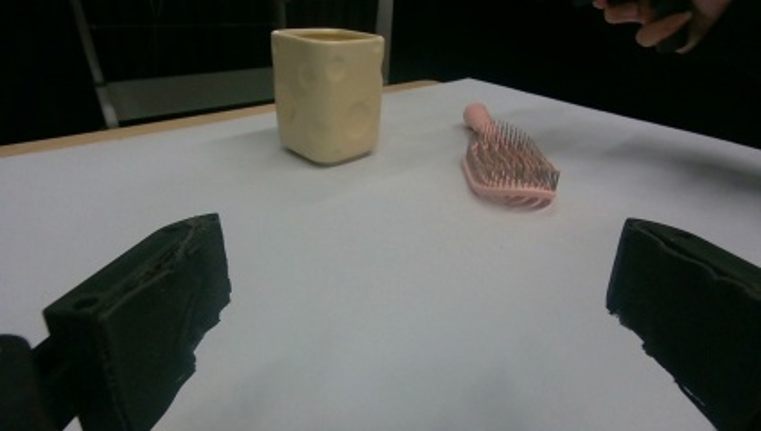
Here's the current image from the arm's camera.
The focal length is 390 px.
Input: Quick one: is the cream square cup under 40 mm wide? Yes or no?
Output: no
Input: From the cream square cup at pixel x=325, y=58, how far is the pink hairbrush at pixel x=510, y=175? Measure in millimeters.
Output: around 185 mm
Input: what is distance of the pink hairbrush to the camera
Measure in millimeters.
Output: around 342 mm
